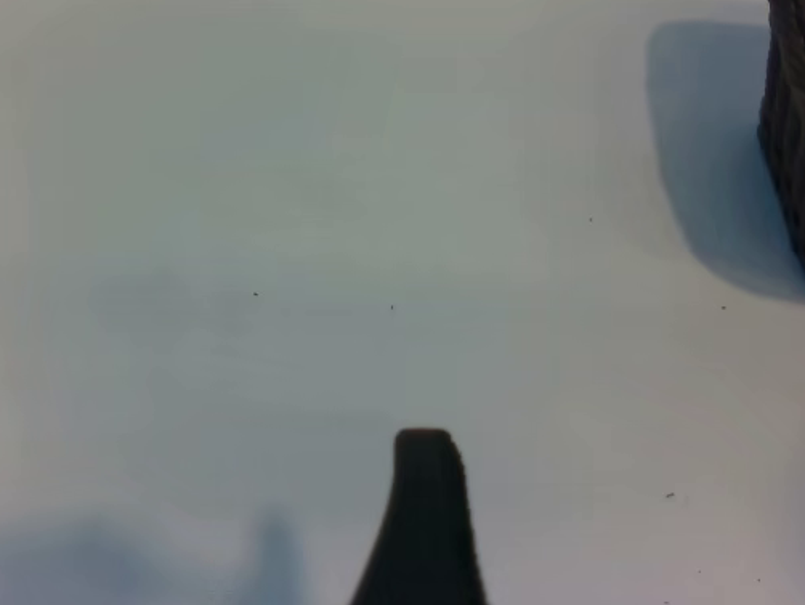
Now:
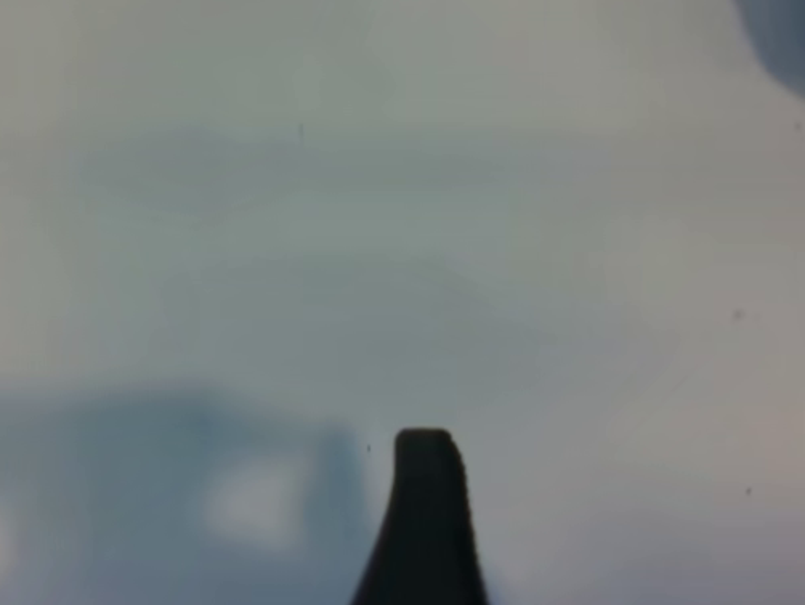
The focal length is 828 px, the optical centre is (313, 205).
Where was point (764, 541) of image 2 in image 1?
out of view
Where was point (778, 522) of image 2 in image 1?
out of view
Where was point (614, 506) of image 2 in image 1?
out of view
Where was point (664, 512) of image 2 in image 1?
out of view
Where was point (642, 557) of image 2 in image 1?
out of view
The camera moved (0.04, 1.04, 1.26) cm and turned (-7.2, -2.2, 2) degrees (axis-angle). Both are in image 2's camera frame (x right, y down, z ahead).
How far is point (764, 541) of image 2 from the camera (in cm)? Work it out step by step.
Match in image 1: out of view, so can't triangulate
Depth ≈ 18.7 cm
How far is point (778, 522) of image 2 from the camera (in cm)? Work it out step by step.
Match in image 1: out of view, so can't triangulate
Depth ≈ 18.9 cm
